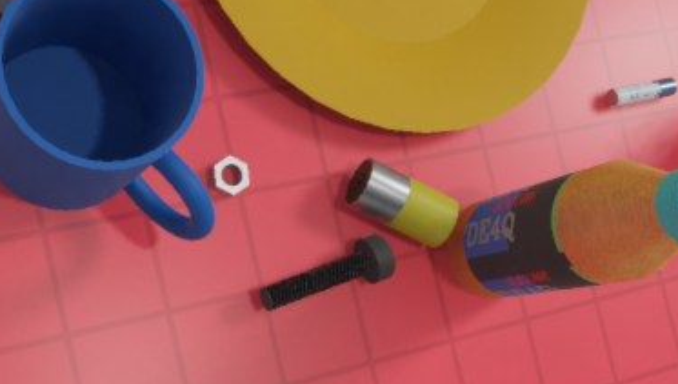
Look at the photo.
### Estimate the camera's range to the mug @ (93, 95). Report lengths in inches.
17.3 inches

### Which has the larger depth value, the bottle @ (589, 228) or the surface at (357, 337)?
the surface at (357, 337)

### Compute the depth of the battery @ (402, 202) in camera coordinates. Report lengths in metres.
0.471 metres

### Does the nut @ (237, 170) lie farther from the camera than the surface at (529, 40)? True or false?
false

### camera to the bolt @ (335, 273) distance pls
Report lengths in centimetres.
45.9 centimetres

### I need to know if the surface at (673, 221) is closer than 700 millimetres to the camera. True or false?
true

